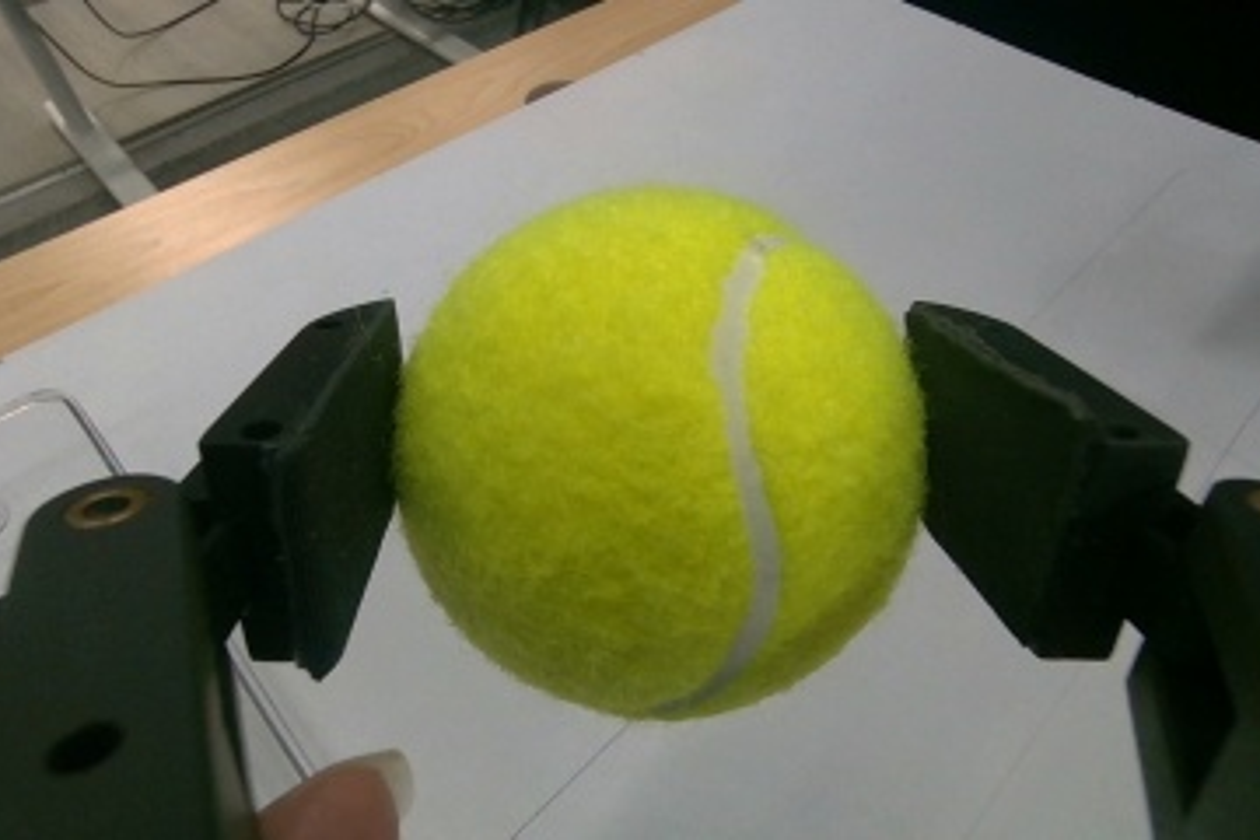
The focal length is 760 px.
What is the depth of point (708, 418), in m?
0.08
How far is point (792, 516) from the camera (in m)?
0.08
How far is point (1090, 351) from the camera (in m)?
0.35
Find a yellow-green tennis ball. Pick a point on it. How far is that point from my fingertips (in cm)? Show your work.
Where the fingertips would meet: pixel (635, 387), depth ≈ 10.8 cm
Yellow-green tennis ball: pixel (659, 411), depth ≈ 8.1 cm
Ahead = object depth − fingertip depth = 8.1 − 10.8 = -2.7 cm
Right of the fingertips ≈ 0.1 cm
Down from the fingertips ≈ 0.4 cm
Total distance = √(ahead² + right² + down²) = √((-2.7)² + 0.1² + 0.4²) = 2.7 cm
